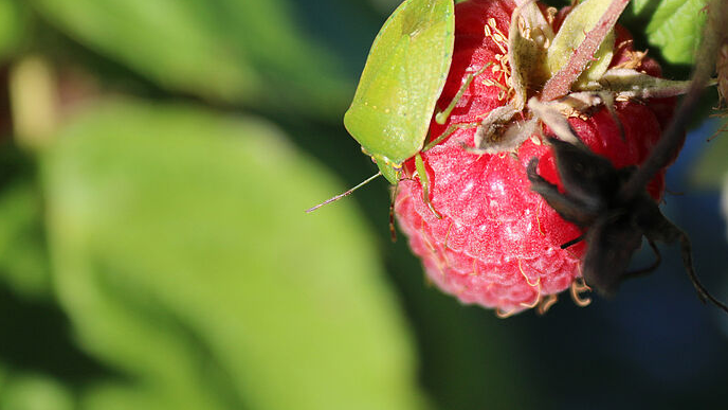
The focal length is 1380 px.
How far is the shield bug body from me, looking through this camera?
(A) 8.6 centimeters
(B) 16.6 centimeters
(C) 61.5 centimeters
(D) 31.9 centimeters
(A)
The red raspberry at [496, 186] — how wide is it in reality?
(A) 19.4 centimeters
(B) 2.1 centimeters
(C) 9.2 centimeters
(D) 4.4 centimeters
(B)
How far does the reddish stem at [616, 6] lie from the point of view of this shot?
(A) 12.2 centimeters
(B) 8.6 centimeters
(B)
Estimate the distance between the camera and the red raspberry at [496, 186].
(A) 5.4 centimeters
(B) 9.3 centimeters
(B)
